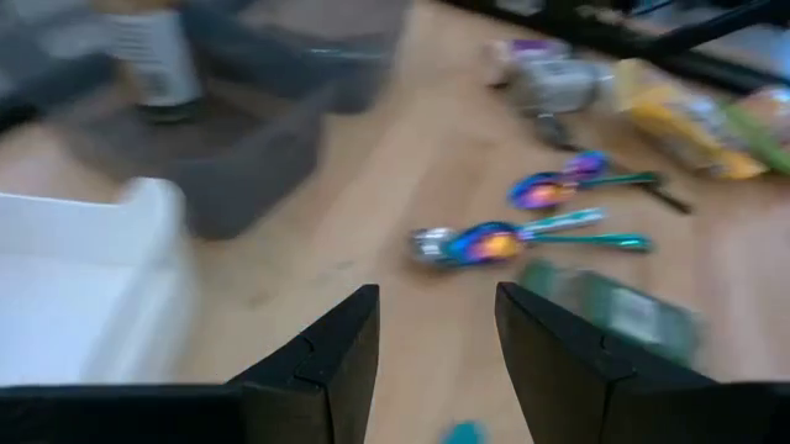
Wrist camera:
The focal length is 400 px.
What's the straight-line gap from fingertip to the white bin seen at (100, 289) in centimetres? Answer: 22.3 cm
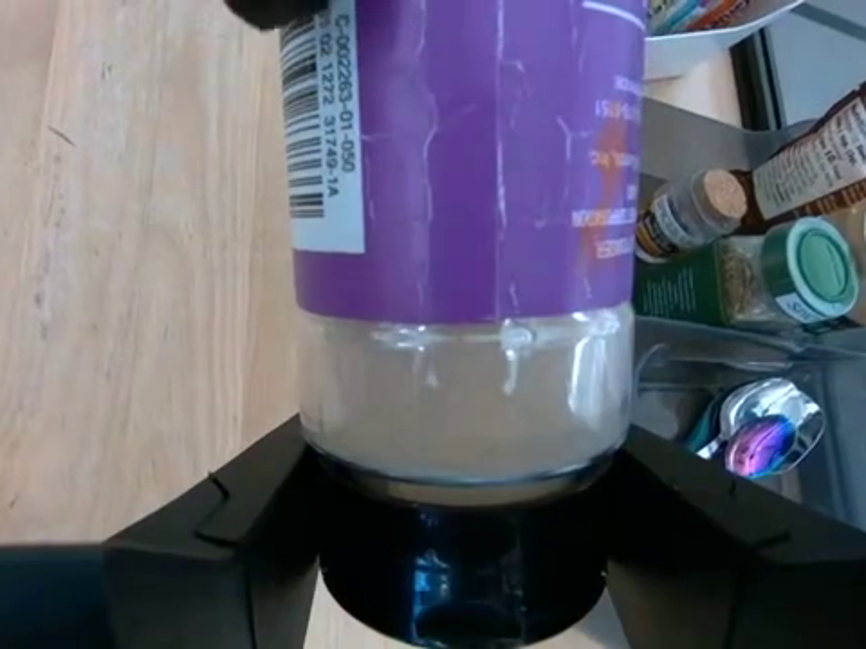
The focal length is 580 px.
What's the straight-line gap from fingertip to the purple-label jar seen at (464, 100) in centimetres? Answer: 6.4 cm
